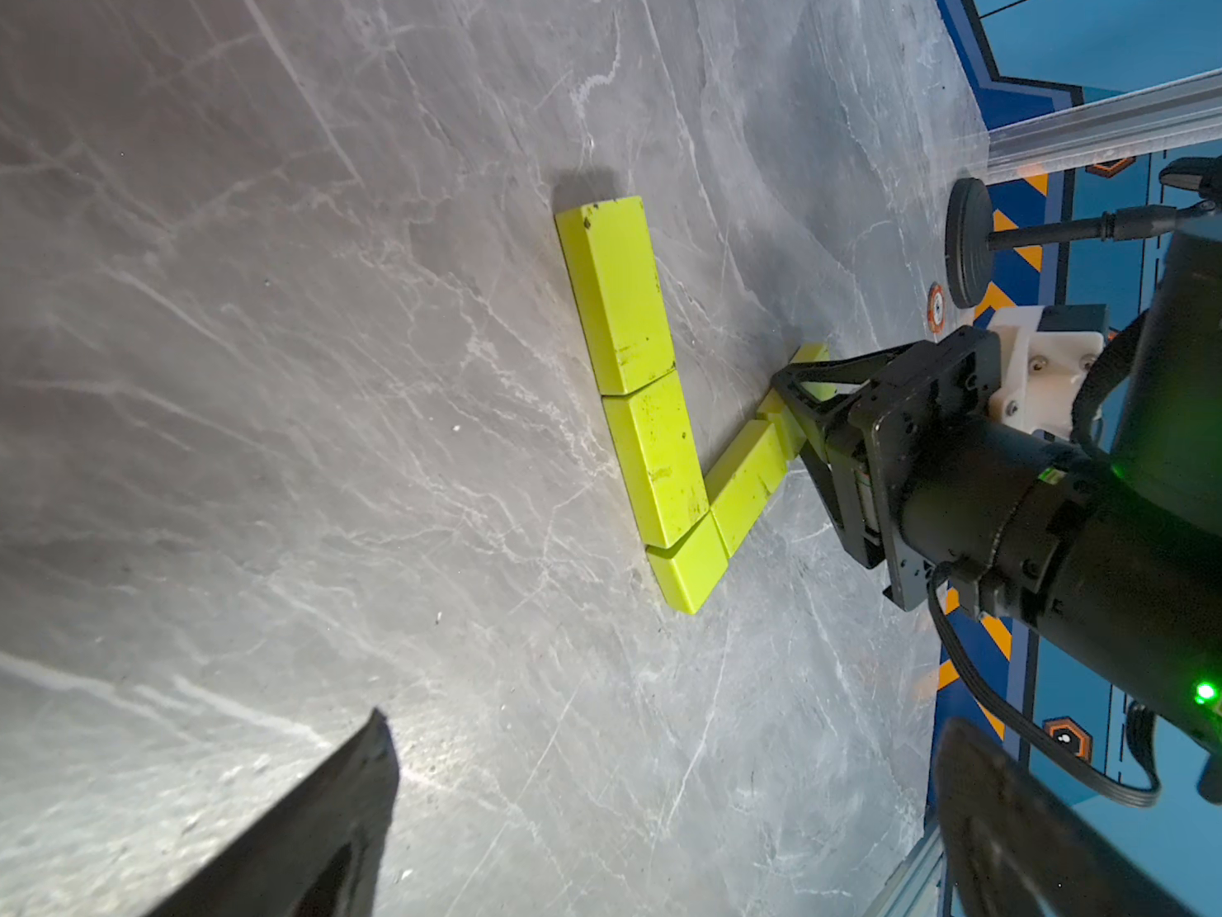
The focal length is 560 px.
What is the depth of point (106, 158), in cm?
10.6
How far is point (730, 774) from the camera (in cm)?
29.4
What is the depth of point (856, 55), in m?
0.351
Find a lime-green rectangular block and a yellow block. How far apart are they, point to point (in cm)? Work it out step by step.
Lime-green rectangular block: at (691, 566), depth ≈ 23.0 cm
Yellow block: at (603, 233), depth ≈ 18.5 cm
Gap across the image ≈ 11.8 cm
Depth gap = 23.0 - 18.5 = 4.5 cm
Straight-line distance = √(gap across the image² + depth gap²) = √(11.8² + 4.5²) = 12.6 cm
